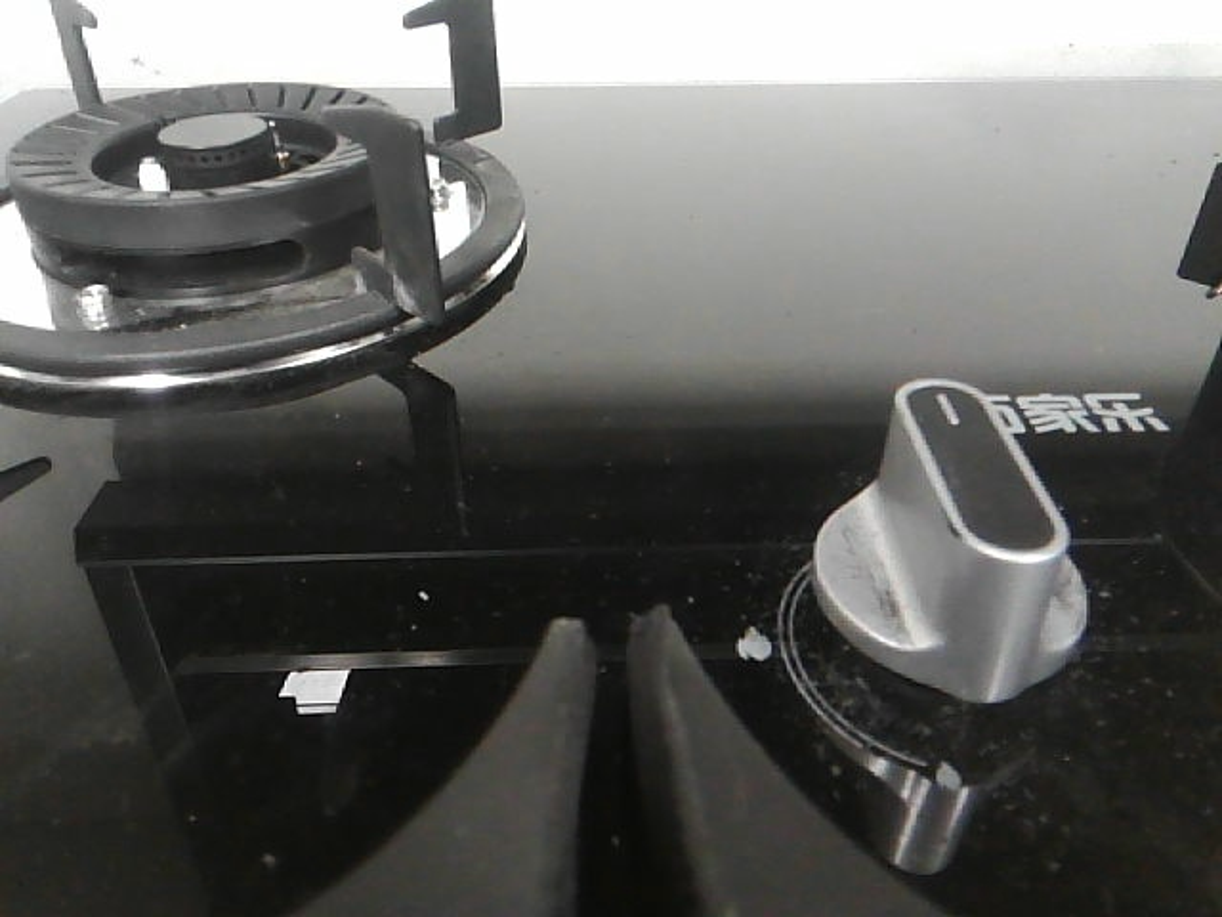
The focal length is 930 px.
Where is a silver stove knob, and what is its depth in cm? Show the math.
Pixel: (948, 581)
Edge pixels: (901, 672), (1022, 454)
Span in the image = sqrt((1022 - 901)^2 + (672 - 454)^2) = 249 px
Actual span: about 3.8 cm
Distance = focal length * actual span / span in the image = 930 * 3.8 / 249 = 14.2 cm
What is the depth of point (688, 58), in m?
0.560
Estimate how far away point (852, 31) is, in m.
0.559
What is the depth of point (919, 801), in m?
0.138
